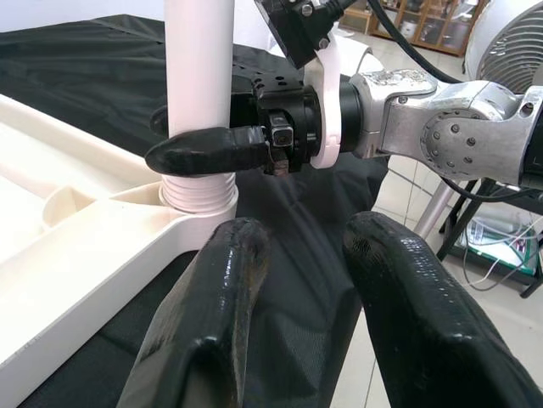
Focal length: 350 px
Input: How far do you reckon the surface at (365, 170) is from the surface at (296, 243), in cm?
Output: 14.5cm
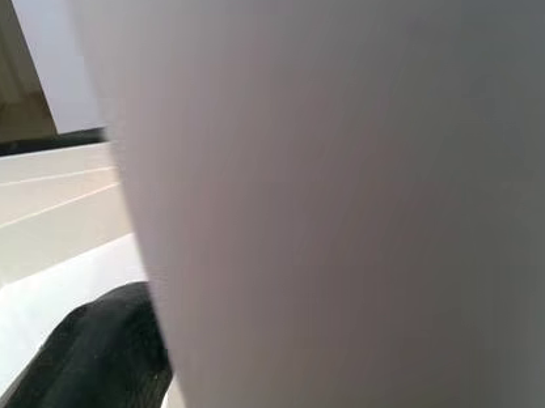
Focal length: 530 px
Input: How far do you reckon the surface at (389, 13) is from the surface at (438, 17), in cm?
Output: 0.4cm
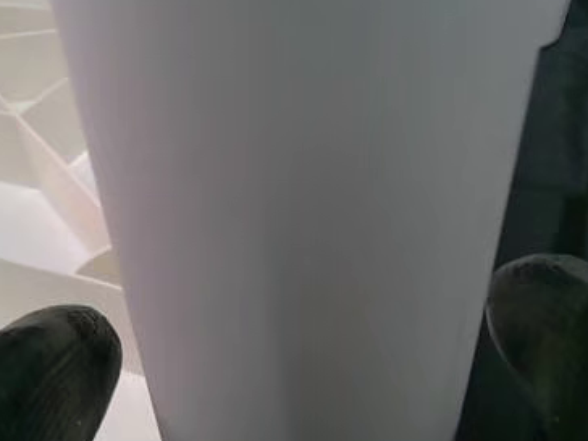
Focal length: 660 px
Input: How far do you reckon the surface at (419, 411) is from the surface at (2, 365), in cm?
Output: 4.5cm
